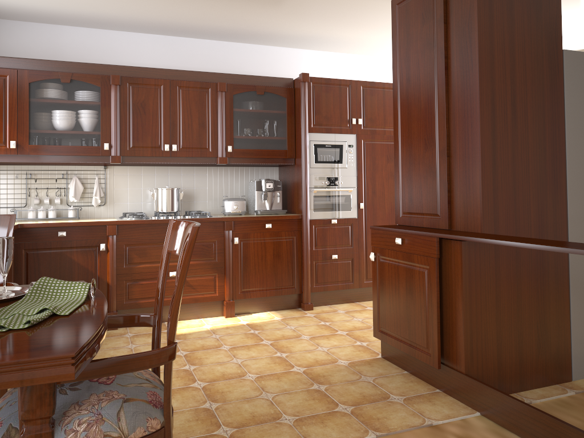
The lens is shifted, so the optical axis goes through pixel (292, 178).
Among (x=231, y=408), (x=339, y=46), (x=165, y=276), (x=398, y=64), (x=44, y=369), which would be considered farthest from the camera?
(x=339, y=46)

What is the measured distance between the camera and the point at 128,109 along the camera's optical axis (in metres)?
3.99

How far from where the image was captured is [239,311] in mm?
4176

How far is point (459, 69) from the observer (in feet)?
8.52

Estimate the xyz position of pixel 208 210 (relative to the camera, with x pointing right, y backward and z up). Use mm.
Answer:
(-772, -4661, -296)

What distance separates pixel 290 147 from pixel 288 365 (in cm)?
206

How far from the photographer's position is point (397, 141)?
122 inches

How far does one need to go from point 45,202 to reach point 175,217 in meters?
1.07

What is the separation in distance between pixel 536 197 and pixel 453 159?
0.45 metres

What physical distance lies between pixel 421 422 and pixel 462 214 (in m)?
1.01

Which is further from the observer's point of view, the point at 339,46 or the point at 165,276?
the point at 339,46

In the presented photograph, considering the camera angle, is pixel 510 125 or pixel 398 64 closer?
pixel 510 125

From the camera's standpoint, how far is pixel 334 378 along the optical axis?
8.93ft

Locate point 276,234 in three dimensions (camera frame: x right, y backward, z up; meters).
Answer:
(-0.13, -4.29, -0.48)

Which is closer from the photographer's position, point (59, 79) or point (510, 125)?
point (510, 125)

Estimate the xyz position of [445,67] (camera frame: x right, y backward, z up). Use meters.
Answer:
(0.82, -2.68, 0.59)

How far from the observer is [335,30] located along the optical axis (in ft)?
14.7

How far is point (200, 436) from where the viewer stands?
2.10m

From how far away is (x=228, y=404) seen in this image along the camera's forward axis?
94.8 inches

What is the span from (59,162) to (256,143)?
61.8 inches

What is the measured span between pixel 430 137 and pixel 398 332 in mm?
1093

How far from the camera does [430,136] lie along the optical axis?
279 cm

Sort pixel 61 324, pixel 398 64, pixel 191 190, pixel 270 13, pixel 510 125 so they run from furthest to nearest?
1. pixel 191 190
2. pixel 270 13
3. pixel 398 64
4. pixel 510 125
5. pixel 61 324
